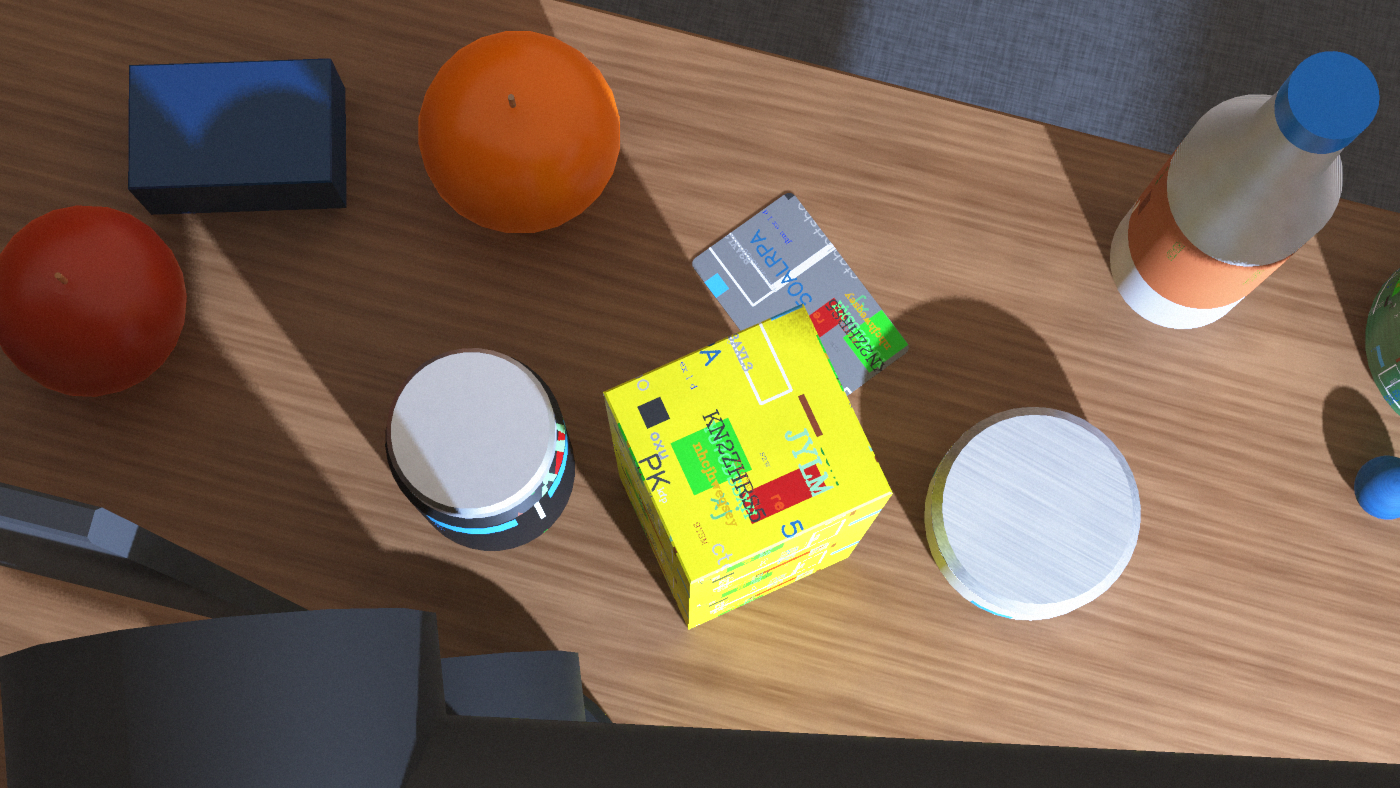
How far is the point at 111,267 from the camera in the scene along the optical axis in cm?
88.9

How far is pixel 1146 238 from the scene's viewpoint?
2.928ft

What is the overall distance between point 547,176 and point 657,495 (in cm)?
20.6

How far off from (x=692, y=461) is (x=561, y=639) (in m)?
0.215

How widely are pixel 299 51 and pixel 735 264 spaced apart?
0.211 meters

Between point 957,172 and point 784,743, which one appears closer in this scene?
point 784,743

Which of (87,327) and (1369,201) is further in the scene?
(1369,201)

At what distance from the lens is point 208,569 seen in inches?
23.67

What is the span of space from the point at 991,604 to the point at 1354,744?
165mm

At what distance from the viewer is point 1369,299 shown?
96.1 centimetres

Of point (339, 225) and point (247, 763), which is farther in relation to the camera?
point (339, 225)

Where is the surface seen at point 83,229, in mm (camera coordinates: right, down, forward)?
(-245, -65, 894)

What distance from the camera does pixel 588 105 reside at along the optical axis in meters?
0.905

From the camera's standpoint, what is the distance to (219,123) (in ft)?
3.042

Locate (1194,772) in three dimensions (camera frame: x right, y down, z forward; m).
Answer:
(0.127, 0.097, 0.577)

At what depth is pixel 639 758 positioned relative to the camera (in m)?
0.551

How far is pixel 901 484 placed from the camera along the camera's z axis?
946 mm
